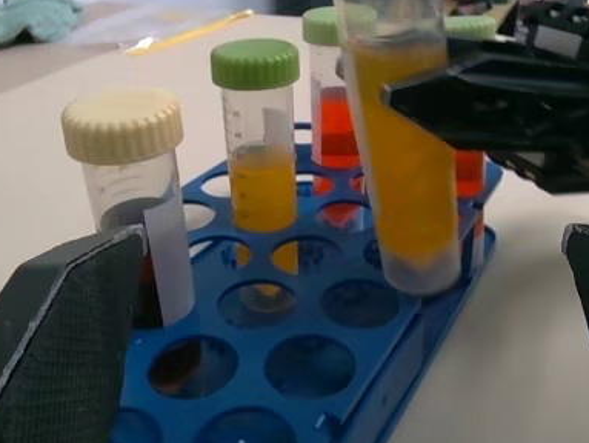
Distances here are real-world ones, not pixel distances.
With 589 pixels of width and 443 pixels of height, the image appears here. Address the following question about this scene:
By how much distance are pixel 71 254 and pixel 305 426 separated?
0.336ft

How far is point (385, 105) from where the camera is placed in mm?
167

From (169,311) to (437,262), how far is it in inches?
3.56

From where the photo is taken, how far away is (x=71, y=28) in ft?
2.465

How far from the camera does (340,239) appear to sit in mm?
245

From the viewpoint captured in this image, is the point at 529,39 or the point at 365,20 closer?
the point at 365,20

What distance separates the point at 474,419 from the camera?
0.220 m

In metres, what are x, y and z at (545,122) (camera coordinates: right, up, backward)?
(0.073, 0.029, -0.174)

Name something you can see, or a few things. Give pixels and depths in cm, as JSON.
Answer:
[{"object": "tube", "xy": [411, 191], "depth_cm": 18.8}]

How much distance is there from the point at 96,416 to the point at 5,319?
2.0cm

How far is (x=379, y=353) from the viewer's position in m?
0.187

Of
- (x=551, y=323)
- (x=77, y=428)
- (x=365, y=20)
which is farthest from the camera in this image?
(x=551, y=323)

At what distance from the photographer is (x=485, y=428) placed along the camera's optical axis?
215 mm

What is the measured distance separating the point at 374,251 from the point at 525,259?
0.106m

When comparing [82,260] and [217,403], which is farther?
[217,403]

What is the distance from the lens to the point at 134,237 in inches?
3.73

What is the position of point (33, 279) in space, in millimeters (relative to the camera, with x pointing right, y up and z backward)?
(-32, -7, -74)

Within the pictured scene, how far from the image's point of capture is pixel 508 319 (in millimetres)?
265
